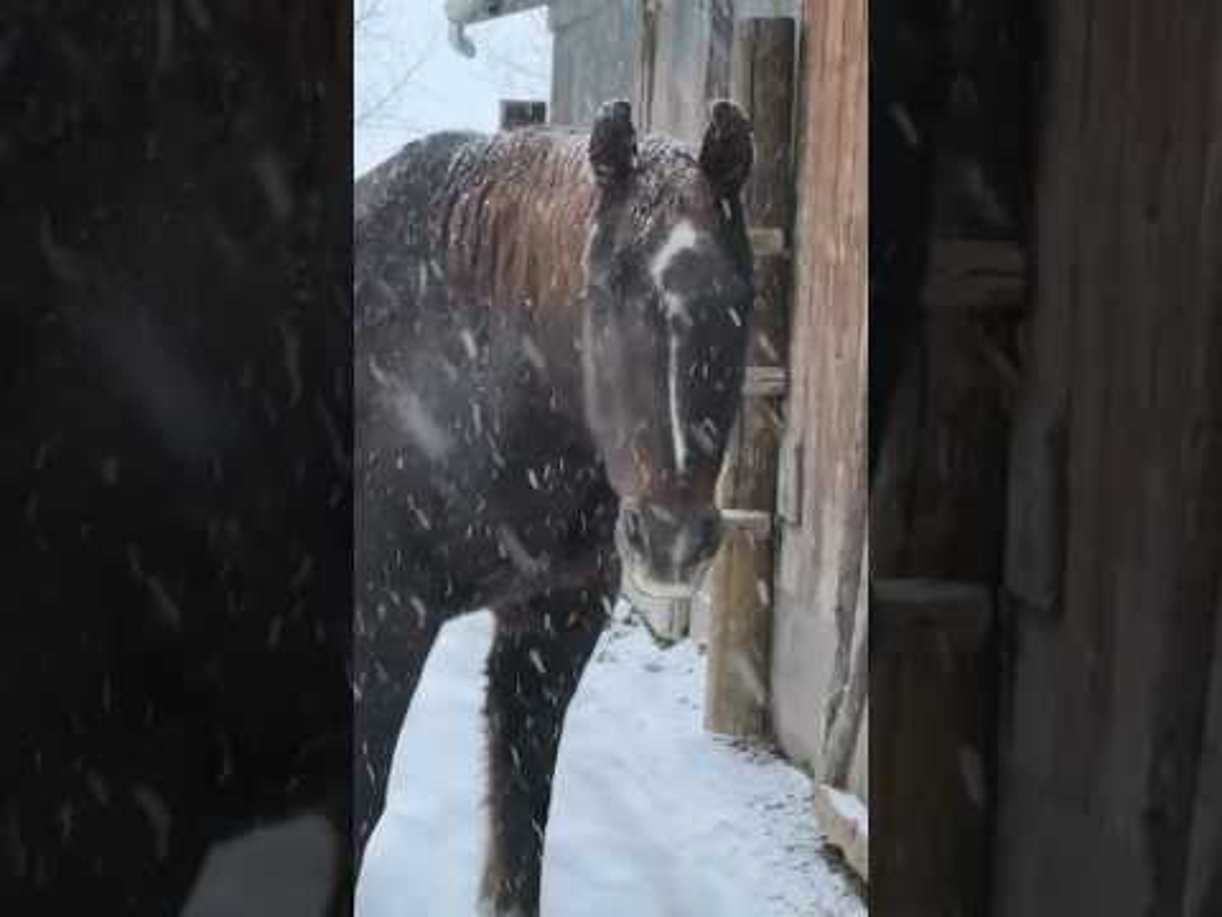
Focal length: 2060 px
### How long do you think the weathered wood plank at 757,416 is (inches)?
65.0 in, roughly.

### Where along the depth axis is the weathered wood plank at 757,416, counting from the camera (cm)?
Looks like 472.3 cm.

